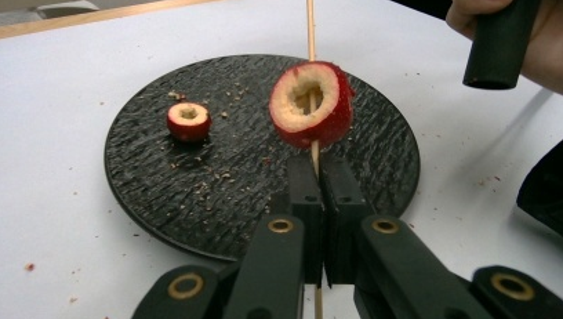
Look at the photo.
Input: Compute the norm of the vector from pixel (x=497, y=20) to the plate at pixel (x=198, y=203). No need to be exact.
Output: about 0.18 meters
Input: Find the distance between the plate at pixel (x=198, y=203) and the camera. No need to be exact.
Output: about 0.17 meters
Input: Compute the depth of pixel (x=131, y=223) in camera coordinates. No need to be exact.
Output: about 0.17 meters
